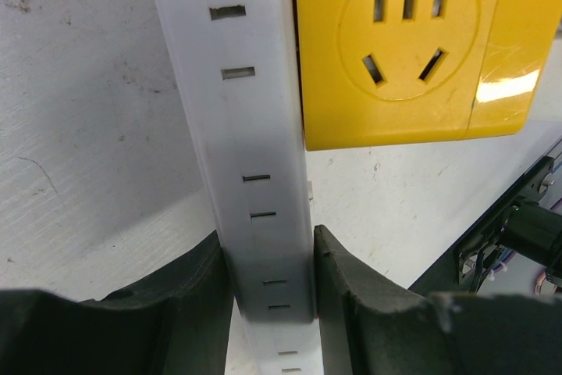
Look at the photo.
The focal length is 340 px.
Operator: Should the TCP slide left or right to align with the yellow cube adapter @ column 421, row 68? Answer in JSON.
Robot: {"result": "right"}
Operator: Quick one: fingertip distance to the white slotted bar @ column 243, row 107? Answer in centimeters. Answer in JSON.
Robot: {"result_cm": 7.4}
